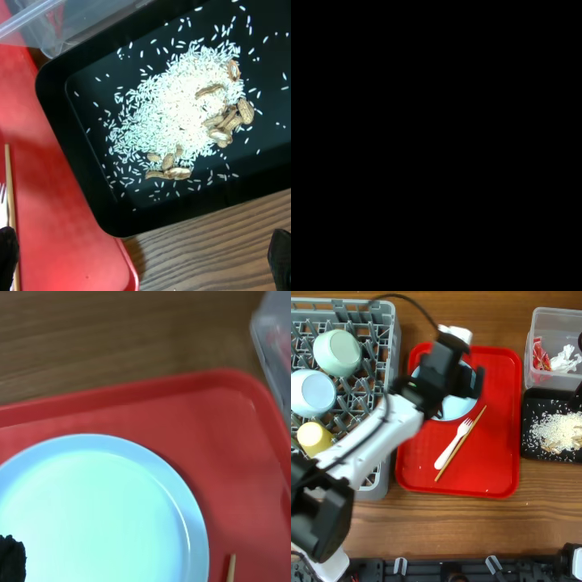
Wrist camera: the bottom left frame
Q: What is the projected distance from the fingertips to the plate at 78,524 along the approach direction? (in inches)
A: It's 4.3 in.
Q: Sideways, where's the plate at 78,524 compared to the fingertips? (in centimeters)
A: Estimate: 6.9 cm left.
